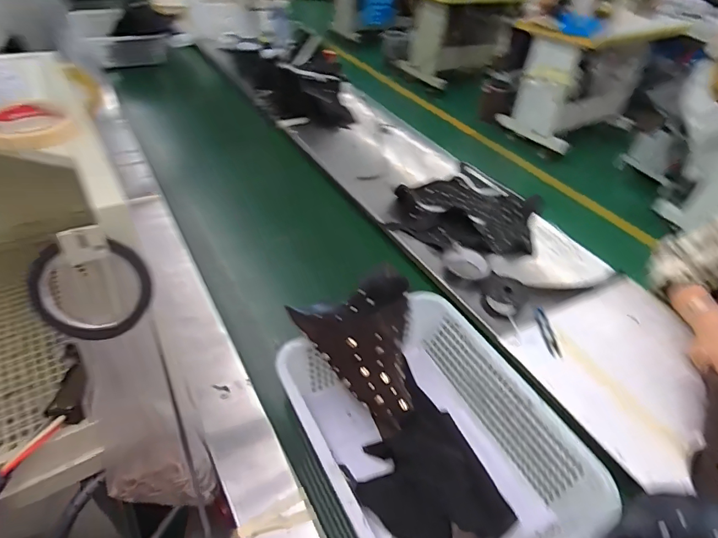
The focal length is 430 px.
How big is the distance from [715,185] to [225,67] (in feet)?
7.856

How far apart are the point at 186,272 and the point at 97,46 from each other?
3.559 feet

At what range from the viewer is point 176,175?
1.618m

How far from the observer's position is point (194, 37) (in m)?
1.552

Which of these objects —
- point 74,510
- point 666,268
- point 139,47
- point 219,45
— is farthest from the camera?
point 219,45

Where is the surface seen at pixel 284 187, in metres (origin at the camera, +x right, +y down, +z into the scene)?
(-0.252, -0.277, 1.479)

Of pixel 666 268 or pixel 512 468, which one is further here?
pixel 666 268

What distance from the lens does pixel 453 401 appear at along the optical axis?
72.8cm

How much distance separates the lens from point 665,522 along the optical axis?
1.512 ft

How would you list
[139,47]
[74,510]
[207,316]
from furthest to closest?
[139,47], [207,316], [74,510]

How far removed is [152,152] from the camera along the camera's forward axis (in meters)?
1.536

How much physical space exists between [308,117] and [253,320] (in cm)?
64.8

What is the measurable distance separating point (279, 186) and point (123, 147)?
0.516 meters

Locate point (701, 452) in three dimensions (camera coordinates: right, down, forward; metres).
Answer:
(0.491, 0.264, 0.623)

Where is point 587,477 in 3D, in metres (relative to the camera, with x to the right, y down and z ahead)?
(0.284, 0.260, 0.539)

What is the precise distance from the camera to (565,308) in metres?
0.846

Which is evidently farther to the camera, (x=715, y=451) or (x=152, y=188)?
(x=152, y=188)

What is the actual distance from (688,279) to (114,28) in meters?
1.872

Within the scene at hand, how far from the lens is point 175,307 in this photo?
753 millimetres

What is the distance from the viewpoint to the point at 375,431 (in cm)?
64.4

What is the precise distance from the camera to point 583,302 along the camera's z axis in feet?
2.846

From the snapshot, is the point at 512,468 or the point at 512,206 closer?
the point at 512,468

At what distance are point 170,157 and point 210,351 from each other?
110.2 cm
